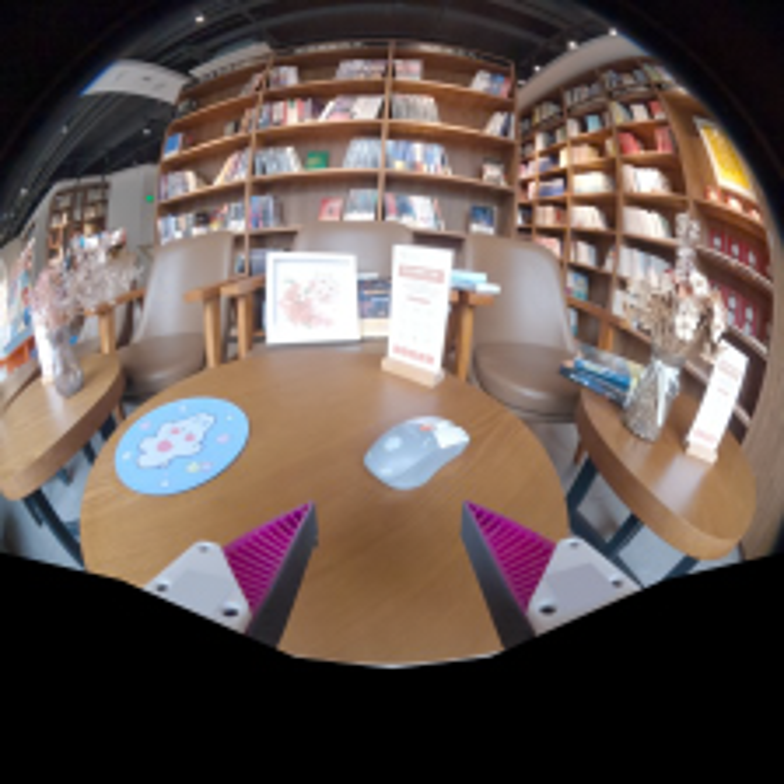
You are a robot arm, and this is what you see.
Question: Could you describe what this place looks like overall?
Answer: It looks like a reading area in a bookstore or library, with tall wooden shelves full of books along the walls. Round wooden tables and brown-grey chairs fill the seating area, with dried flowers in vases on the side tables. On the middle table are a computer mouse, a round blue mat, a framed picture and a small standing sign.

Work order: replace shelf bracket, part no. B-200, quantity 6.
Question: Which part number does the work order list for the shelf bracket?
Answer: The part number listed for the shelf bracket is B-200.

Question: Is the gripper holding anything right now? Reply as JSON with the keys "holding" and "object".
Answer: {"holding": false, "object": null}

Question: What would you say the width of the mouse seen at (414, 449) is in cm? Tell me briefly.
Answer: Maybe 5.8cm.

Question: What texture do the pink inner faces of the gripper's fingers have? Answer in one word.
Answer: Ridged

